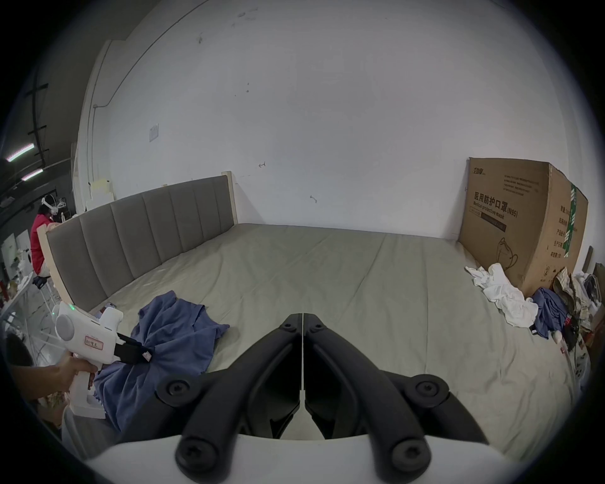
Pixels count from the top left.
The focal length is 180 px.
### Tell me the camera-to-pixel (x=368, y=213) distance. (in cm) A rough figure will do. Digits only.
98

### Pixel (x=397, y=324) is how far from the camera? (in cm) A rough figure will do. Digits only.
37

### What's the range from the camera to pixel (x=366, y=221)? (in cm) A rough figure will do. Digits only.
100

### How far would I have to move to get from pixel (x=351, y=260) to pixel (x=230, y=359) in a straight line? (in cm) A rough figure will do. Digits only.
53

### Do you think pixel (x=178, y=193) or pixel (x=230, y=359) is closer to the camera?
pixel (x=230, y=359)

